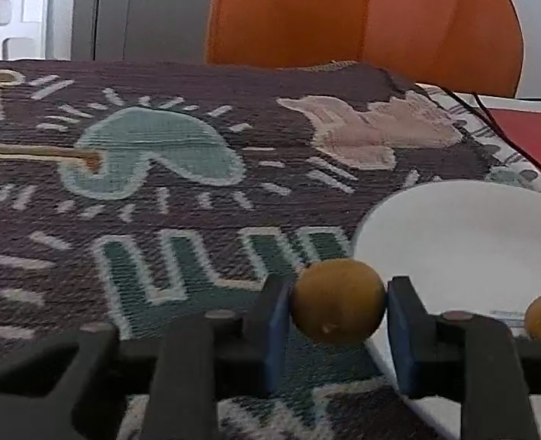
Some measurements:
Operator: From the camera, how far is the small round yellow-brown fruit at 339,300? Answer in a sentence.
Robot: Its depth is about 13.3cm.
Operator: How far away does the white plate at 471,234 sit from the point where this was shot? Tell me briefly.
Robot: Estimated at 30.0cm.
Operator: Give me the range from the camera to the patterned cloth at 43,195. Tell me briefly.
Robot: About 29.6cm.
